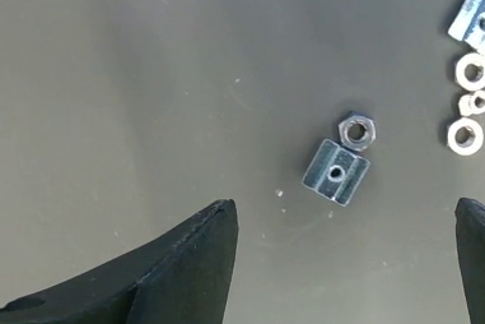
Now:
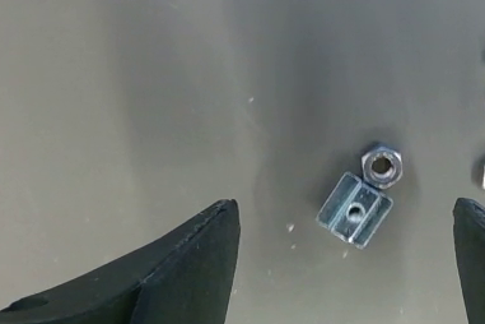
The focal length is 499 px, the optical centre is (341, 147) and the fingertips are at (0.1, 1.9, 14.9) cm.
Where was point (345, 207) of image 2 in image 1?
[326, 169]
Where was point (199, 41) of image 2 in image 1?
[187, 32]
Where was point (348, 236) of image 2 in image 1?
[331, 196]
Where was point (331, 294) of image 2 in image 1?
[320, 250]
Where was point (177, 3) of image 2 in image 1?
out of view
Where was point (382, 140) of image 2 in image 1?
[355, 109]
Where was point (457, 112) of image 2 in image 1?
[419, 80]
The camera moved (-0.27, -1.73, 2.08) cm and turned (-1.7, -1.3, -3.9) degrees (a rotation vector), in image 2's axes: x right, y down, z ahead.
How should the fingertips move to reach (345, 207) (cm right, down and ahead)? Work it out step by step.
Match in image 1: (326, 169)
Lens distortion: small
Without the rotation = (326, 169) rotated by (1.7, 1.3, 3.9) degrees = (336, 154)
Shift in y = 154 - 207 = -53 px
Pixels from centre = 154 - 147 = 7 px
Depth = (focal length * move down - pixels from centre * move ahead) / shift = (499 * (-1.73) - 7 * 2.08) / (-53) = (-863.27 - 14.56) / (-53) = -877.83 / (-53) = 16.6 cm
Right of the camera = (x - centre x) * depth / focal length = (345 - 341) * 16.6 / 499 = 0.1 cm
Down from the camera = (y - centre y) * depth / focal length = (207 - 147) * 16.6 / 499 = 2.0 cm
From the fingertips = (right, down, depth) - fingertips = (0.1, 2.0, 16.6) - (0.1, 1.9, 14.9) = (0.0, 0.1, 1.7) cm
If I closed now, would that point be between the fingertips? maybe
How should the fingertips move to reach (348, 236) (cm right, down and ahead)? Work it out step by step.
Match in image 1: (331, 196)
Lens distortion: small
Without the rotation = (331, 196) rotated by (1.7, 1.3, 3.9) degrees = (340, 181)
Shift in y = 181 - 236 = -55 px
Pixels from centre = 181 - 147 = 34 px
Depth = (focal length * move down - pixels from centre * move ahead) / shift = (499 * (-1.73) - 34 * 2.08) / (-55) = (-863.27 - 70.72) / (-55) = -933.99 / (-55) = 17.0 cm
Right of the camera = (x - centre x) * depth / focal length = (348 - 341) * 17.0 / 499 = 0.2 cm
Down from the camera = (y - centre y) * depth / focal length = (236 - 147) * 17.0 / 499 = 3.0 cm
From the fingertips = (right, down, depth) - fingertips = (0.2, 3.0, 17.0) - (0.1, 1.9, 14.9) = (0.1, 1.1, 2.1) cm
If I closed now, would that point be between the fingertips? no
